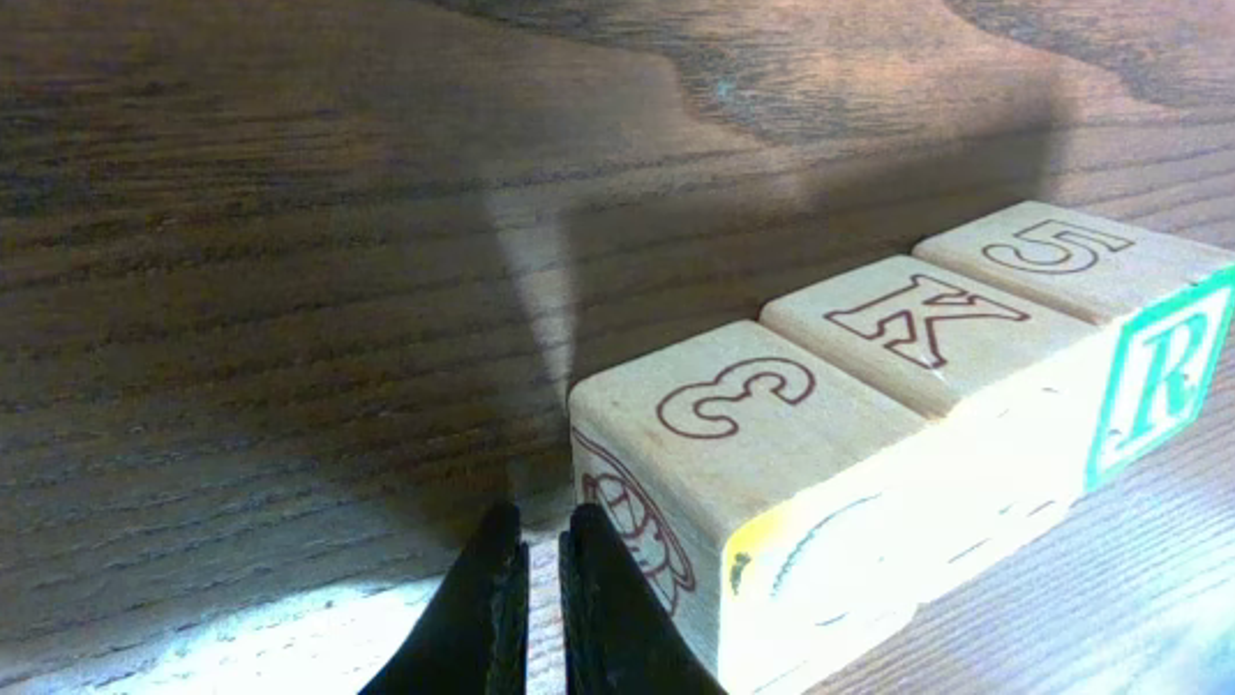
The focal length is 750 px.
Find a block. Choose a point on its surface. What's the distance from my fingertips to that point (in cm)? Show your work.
Where the fingertips would meet: pixel (531, 545), depth ≈ 9.5 cm
Block: pixel (1136, 280), depth ≈ 9.9 cm
Forward = object depth - fingertip depth = 9.9 - 9.5 = 0.4 cm
Right of the fingertips ≈ 8.1 cm
Down from the fingertips ≈ -3.4 cm
Straight-line distance = √(forward² + right² + down²) = √(0.4² + 8.1² + (-3.4)²) = 8.8 cm
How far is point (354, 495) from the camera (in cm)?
8.5
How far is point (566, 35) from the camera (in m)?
0.078
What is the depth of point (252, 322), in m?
0.073
